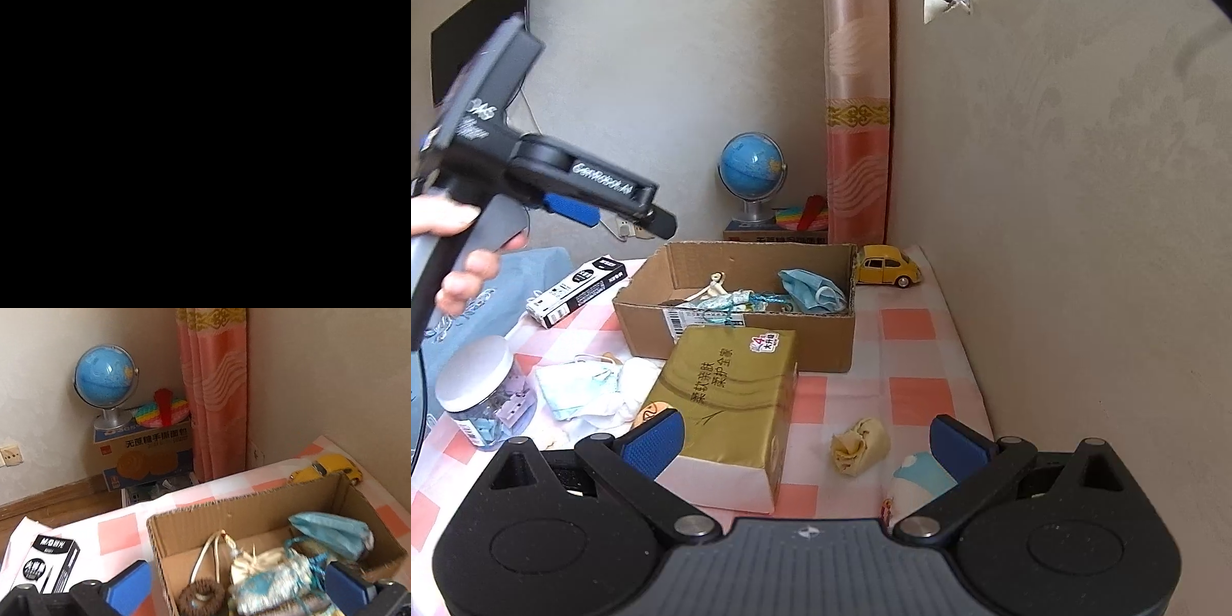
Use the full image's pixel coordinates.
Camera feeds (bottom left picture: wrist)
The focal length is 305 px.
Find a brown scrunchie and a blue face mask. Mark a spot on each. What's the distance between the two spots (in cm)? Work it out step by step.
Brown scrunchie: at (199, 595), depth ≈ 28.7 cm
Blue face mask: at (332, 533), depth ≈ 30.4 cm
Offset in the image plane ≈ 14.7 cm
Depth offset = 30.4 − 28.7 = 1.7 cm
Total distance = √(offset in the image plane² + depth offset²) = √(14.7² + 1.7²) = 14.8 cm
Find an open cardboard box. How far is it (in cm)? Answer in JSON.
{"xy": [242, 505], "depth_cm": 32.4}
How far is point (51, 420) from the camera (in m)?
0.98
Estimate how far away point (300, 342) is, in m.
0.53
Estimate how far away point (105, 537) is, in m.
0.36
